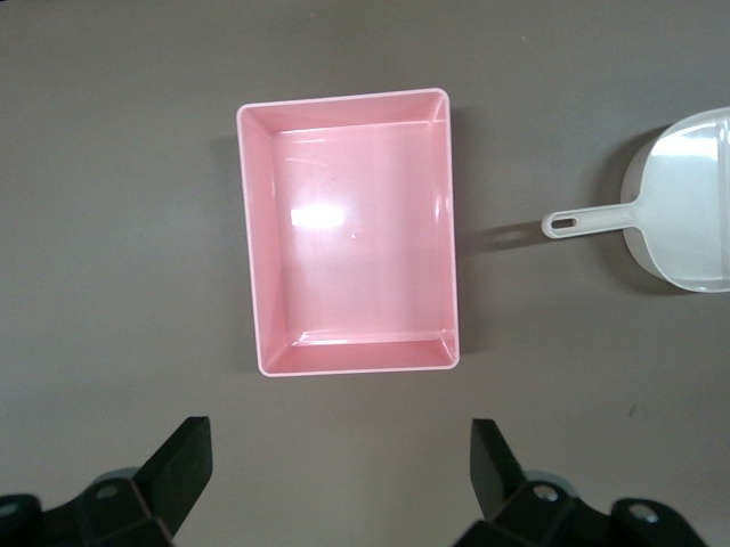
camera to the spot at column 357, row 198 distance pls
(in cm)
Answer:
That's 60.8 cm.
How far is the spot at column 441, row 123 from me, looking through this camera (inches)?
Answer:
The depth is 20.7 in.
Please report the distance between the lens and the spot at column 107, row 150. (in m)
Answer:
0.617 m.
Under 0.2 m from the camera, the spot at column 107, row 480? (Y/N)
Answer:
Y
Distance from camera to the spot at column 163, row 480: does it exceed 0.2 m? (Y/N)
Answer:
N
